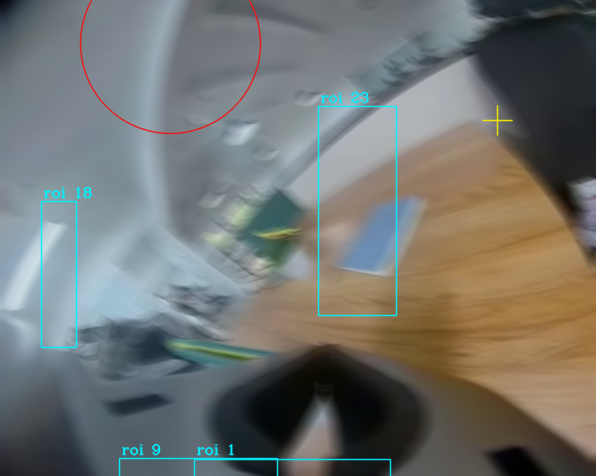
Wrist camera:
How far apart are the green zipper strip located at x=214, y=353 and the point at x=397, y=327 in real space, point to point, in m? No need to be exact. 0.2 m
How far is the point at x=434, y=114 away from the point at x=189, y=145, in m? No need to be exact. 4.3 m
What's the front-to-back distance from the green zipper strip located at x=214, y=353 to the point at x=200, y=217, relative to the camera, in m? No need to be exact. 4.6 m
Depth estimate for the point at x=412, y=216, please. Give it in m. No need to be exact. 0.3 m
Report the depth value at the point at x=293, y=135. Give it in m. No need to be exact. 5.7 m
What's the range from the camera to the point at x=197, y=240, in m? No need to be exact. 4.6 m
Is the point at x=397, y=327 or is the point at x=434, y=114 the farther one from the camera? the point at x=434, y=114
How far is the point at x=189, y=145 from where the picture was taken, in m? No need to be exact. 3.4 m
